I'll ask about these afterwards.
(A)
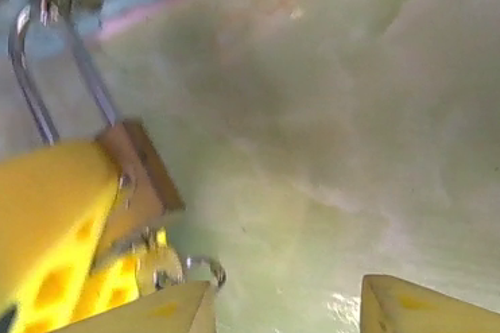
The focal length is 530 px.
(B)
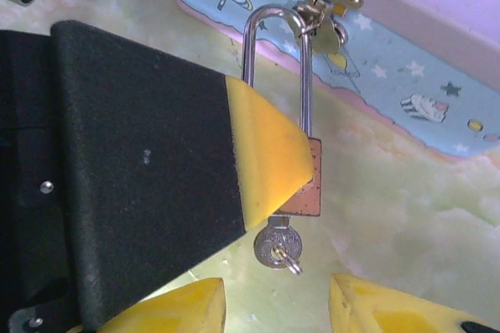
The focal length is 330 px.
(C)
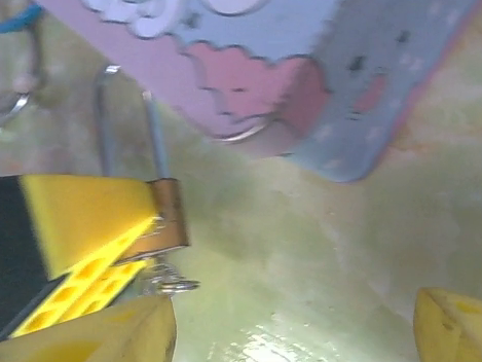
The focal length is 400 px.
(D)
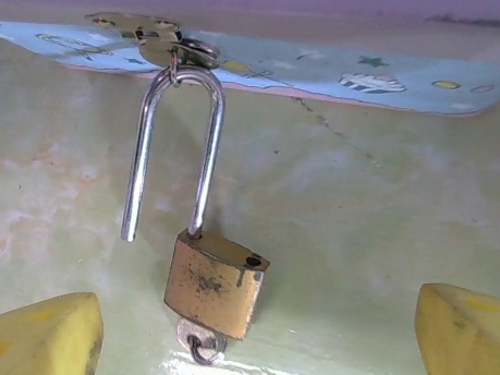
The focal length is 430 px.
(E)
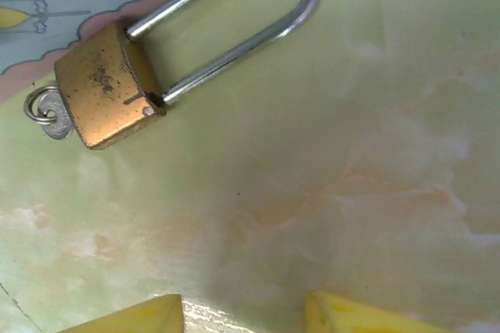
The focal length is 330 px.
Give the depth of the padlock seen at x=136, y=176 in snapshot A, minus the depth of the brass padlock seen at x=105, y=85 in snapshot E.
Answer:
2.7 cm.
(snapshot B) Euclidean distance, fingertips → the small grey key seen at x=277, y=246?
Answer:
1.3 cm.
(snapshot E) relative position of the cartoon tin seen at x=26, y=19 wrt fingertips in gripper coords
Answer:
Left by 5.7 cm, then up by 7.4 cm, then forward by 2.5 cm.
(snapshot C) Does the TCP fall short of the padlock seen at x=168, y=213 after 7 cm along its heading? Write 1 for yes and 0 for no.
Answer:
0
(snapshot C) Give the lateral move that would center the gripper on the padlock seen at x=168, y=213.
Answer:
Left by 4.4 cm.
